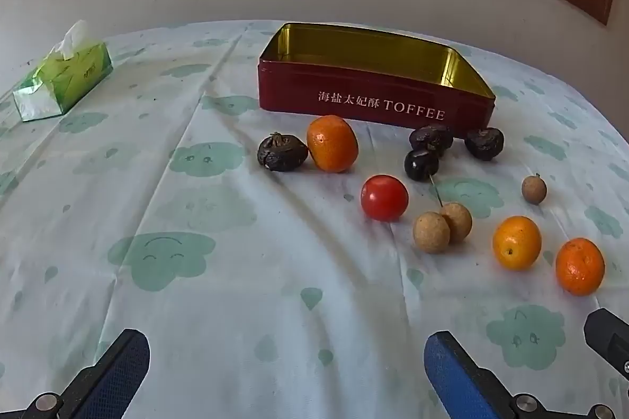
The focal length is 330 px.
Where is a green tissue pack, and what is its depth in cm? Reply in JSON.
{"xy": [77, 63], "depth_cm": 32.5}
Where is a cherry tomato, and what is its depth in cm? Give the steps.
Pixel: (383, 195)
Edge pixels: (384, 174), (384, 221)
Apparent size = 221 - 174 = 47 px
True size ≈ 2.9 cm
Distance from the camera = focal length × true size / apparent size = 330 × 2.9 / 47 = 20.4 cm
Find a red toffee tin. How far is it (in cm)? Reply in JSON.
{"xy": [353, 73], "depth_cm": 25.9}
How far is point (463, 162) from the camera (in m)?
0.258
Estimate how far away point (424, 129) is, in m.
0.245
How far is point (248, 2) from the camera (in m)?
0.604
